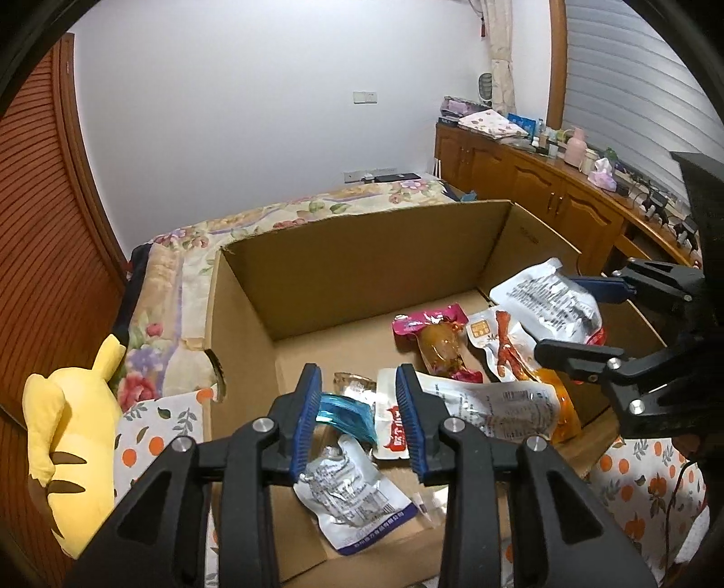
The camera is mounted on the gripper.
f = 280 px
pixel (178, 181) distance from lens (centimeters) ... 142.6
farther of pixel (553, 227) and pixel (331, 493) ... pixel (553, 227)
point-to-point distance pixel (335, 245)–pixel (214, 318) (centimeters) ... 12.5
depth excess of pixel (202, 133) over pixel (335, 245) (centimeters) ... 105.7
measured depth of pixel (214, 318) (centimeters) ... 14.9
